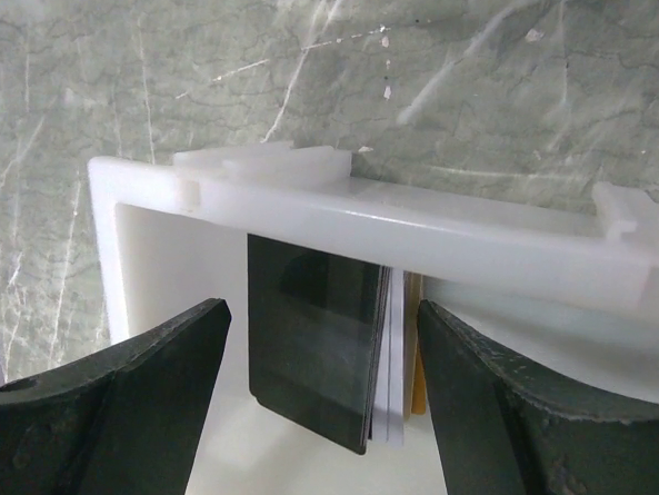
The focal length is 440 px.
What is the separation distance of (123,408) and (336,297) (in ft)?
0.260

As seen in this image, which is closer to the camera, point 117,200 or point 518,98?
point 117,200

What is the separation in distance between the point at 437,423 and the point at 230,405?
9.4 cm

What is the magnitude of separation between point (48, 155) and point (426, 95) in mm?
219

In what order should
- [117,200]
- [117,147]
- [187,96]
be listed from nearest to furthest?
[117,200], [187,96], [117,147]

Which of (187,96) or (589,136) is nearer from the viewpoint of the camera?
(589,136)

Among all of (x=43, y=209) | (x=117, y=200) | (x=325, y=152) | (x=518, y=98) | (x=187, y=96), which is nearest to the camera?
(x=117, y=200)

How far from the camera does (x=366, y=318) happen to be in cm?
14.5

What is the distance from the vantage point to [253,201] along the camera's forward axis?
0.090m

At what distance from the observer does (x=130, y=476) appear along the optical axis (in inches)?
3.34

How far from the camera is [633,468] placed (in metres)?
0.046

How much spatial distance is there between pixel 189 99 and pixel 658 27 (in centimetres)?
16.6

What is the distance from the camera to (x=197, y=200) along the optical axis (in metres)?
0.097

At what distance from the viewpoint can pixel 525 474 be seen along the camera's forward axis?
0.211ft

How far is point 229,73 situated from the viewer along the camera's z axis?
0.177m

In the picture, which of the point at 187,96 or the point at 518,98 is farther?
the point at 187,96

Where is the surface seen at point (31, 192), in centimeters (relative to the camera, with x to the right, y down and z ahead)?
(-18.2, -3.3, 26.7)

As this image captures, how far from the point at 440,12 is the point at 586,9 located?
4.0 centimetres

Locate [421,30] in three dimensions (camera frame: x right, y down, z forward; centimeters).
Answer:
(2.9, -6.9, 13.9)

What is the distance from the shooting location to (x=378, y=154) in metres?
0.157

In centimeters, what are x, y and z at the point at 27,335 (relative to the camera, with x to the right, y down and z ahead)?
(-22.3, 6.5, 31.9)

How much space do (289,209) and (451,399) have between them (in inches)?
2.39

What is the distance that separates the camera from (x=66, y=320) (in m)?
0.288
